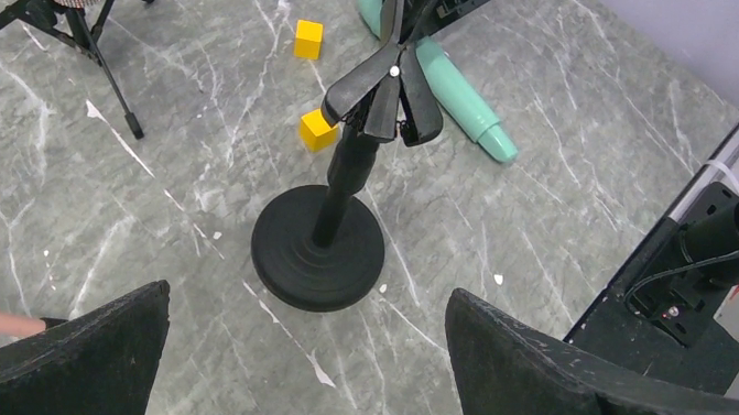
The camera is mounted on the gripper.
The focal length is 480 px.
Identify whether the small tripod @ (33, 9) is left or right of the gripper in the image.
Easy: left.

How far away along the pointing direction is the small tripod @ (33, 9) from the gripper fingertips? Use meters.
Approx. 0.283 meters.

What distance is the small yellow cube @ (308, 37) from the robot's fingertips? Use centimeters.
Roughly 38.2 centimeters.

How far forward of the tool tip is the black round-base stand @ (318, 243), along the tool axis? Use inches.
6.1 inches forward.

